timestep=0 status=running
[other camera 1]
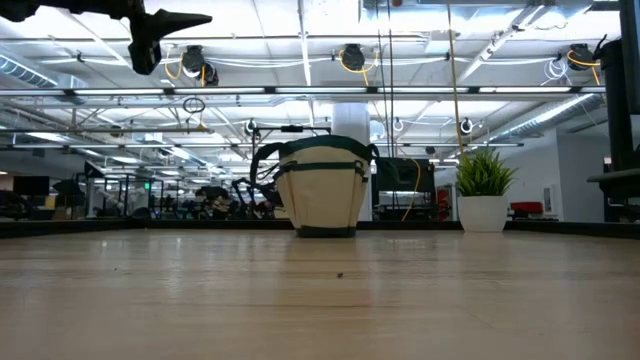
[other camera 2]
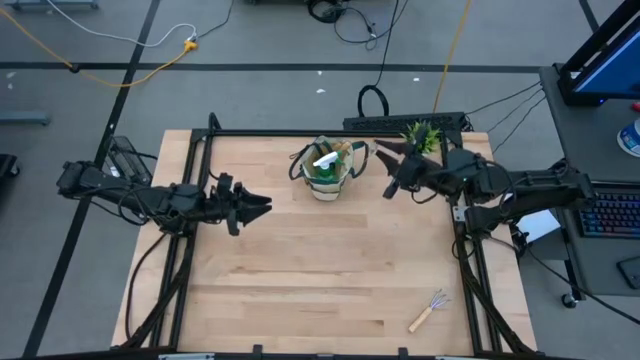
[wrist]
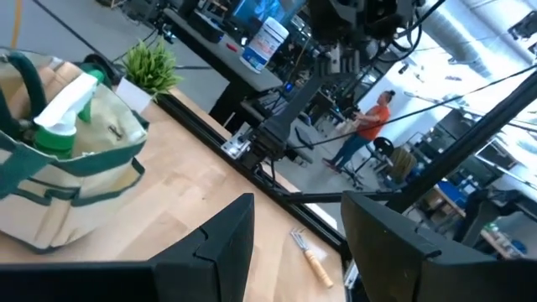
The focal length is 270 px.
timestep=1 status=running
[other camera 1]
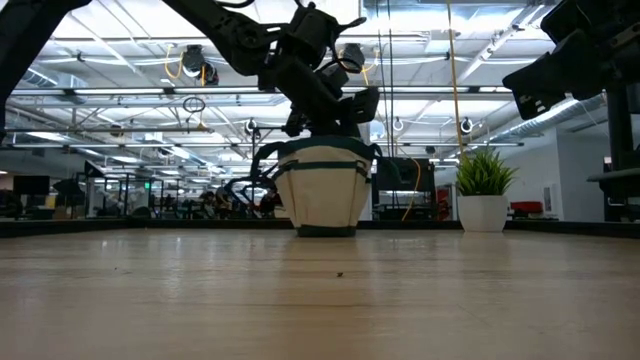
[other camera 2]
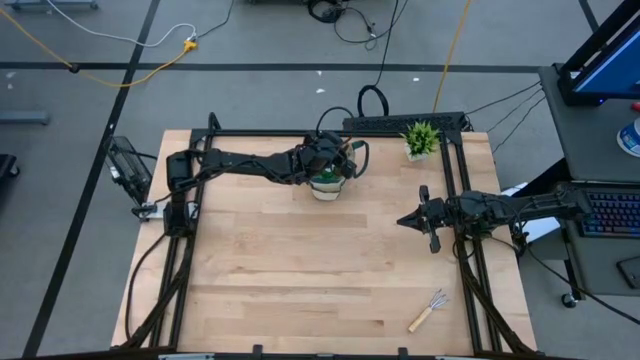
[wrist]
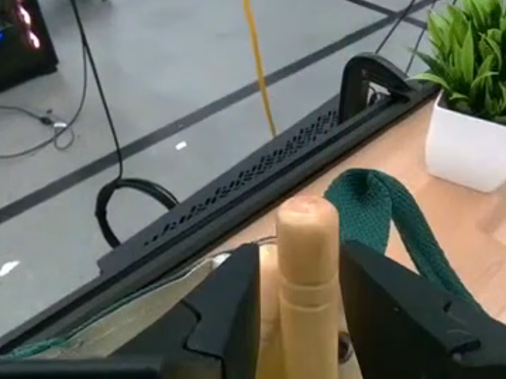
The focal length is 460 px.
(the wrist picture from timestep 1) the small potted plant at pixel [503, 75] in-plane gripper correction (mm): right: 144; up: 19
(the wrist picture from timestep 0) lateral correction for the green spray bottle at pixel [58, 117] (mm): left: 205
